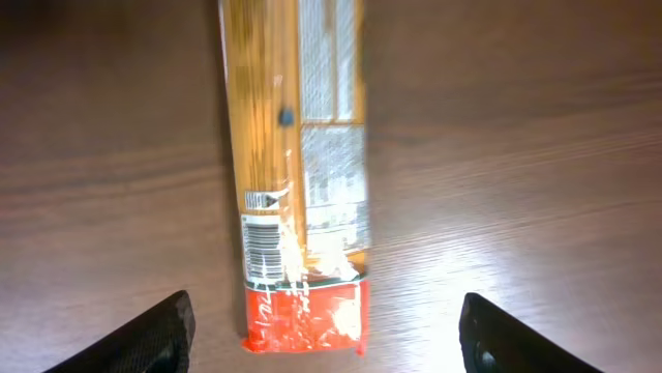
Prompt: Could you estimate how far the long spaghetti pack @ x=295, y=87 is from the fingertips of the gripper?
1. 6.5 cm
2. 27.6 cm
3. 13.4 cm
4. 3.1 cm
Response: 3

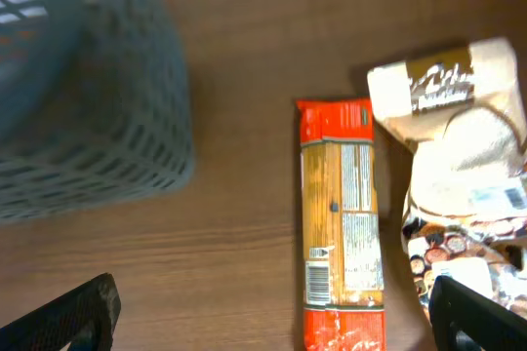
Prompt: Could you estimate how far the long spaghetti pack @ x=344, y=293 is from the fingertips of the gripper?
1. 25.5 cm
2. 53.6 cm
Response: 1

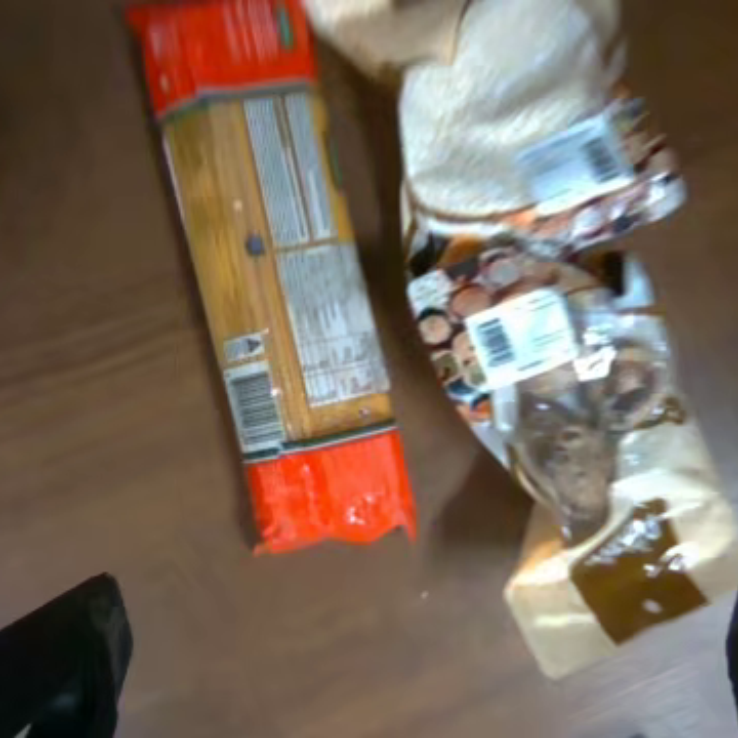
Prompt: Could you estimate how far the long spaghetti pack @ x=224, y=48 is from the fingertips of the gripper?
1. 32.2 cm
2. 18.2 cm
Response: 1

